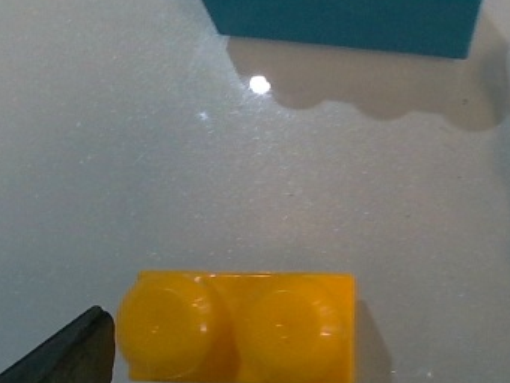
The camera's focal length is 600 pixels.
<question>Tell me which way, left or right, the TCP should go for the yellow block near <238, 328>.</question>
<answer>Left, no doubt.</answer>
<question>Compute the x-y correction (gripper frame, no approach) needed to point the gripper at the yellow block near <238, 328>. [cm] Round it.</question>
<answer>Move 2 centimeters left and 3 centimeters down.</answer>
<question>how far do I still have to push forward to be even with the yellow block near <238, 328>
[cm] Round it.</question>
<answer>Roughly 4 centimeters.</answer>
